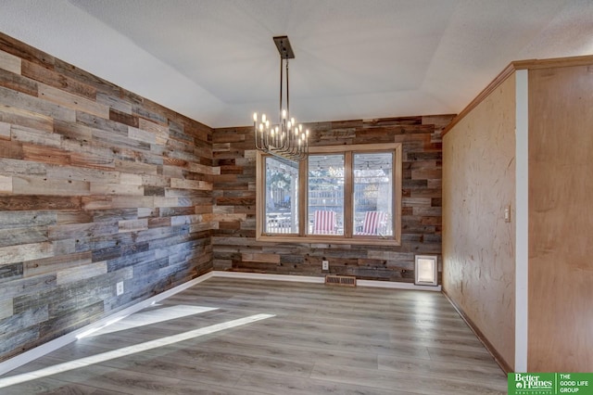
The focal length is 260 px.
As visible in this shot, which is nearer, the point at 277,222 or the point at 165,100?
the point at 165,100

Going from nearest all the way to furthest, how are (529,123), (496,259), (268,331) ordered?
(529,123)
(496,259)
(268,331)

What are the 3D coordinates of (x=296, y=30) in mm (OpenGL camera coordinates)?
(-4, 1423, -2240)

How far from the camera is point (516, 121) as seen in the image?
1934mm

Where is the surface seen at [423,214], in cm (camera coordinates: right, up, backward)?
(191, -26, -396)

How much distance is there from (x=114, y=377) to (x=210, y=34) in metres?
2.89

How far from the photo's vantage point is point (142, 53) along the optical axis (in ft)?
8.64

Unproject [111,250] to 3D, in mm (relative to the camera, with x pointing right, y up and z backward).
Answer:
(-2001, -577, -2852)

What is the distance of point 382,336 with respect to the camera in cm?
258

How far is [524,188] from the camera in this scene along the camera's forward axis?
6.27 feet

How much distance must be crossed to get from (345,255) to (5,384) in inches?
146

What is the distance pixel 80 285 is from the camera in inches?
100.0

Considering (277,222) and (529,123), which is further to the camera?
(277,222)

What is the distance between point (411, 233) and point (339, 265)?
121 centimetres

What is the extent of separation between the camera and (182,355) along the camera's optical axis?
88.8 inches

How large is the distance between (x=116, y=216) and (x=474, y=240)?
12.6ft

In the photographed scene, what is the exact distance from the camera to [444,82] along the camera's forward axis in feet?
10.2

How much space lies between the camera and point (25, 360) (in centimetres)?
213

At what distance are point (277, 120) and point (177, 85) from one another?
152cm

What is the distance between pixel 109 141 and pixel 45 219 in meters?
0.98

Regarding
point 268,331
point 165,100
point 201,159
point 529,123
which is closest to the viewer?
point 529,123

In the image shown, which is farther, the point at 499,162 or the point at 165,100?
the point at 165,100

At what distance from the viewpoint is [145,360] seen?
2189mm
